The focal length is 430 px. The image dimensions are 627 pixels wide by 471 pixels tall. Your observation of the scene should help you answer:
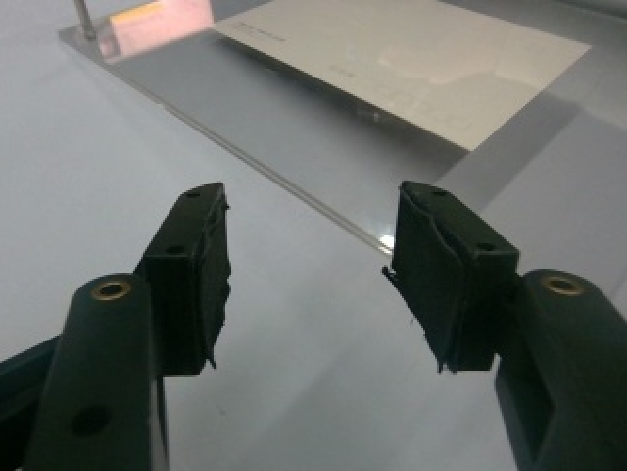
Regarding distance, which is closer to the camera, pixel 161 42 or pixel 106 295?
pixel 106 295

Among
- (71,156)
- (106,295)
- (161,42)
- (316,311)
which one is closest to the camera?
(106,295)

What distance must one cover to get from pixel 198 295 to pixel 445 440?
10.2 cm

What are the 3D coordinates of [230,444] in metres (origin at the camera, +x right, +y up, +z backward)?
(-0.026, -0.064, -0.128)

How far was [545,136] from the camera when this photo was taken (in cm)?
24.6

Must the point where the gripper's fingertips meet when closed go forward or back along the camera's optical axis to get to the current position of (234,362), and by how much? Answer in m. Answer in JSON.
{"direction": "forward", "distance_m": 0.037}

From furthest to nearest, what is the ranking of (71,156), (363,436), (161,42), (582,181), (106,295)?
(161,42), (582,181), (71,156), (363,436), (106,295)

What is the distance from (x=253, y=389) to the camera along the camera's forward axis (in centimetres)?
14.0

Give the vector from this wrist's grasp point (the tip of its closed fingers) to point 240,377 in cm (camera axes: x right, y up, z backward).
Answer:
(-2.2, -5.2, -3.3)

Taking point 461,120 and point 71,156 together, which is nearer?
point 71,156

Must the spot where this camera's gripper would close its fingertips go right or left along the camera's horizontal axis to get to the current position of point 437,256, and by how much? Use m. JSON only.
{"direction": "right", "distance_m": 0.028}

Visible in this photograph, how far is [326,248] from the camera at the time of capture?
0.179 m

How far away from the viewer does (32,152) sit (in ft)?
0.634

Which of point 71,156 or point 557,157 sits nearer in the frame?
point 71,156

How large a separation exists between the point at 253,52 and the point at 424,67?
0.109m

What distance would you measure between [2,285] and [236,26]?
0.710 ft

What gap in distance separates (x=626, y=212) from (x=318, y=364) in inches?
6.79

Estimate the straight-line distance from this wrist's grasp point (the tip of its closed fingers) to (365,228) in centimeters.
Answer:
8.4

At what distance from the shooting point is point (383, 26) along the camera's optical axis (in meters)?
0.302

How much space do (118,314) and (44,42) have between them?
0.867ft

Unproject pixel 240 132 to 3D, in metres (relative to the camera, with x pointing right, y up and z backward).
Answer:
(-0.038, 0.053, -0.219)

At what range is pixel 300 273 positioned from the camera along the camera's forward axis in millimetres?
170

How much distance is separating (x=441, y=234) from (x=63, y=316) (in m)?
0.132

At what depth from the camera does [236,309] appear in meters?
0.157

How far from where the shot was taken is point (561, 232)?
0.201 m

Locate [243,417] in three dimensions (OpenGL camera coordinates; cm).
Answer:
(-2.2, -5.8, -13.4)

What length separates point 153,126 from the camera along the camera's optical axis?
0.214 metres
